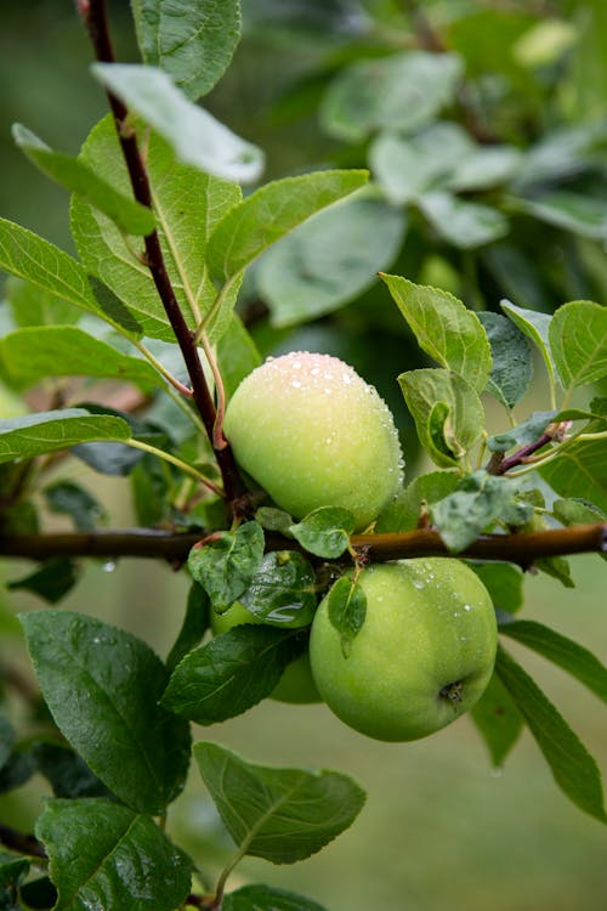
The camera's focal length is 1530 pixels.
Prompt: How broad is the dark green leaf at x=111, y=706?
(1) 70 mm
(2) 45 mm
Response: 2

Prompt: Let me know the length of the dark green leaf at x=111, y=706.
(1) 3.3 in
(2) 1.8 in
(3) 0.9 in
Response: 1

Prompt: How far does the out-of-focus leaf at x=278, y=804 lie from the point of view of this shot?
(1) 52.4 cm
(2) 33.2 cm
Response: 1

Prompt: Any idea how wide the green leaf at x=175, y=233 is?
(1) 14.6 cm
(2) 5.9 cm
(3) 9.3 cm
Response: 2

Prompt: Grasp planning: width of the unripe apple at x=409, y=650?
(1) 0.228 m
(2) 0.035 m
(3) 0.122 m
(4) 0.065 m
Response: 4

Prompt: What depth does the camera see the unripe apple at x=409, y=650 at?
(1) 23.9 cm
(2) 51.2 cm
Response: 2

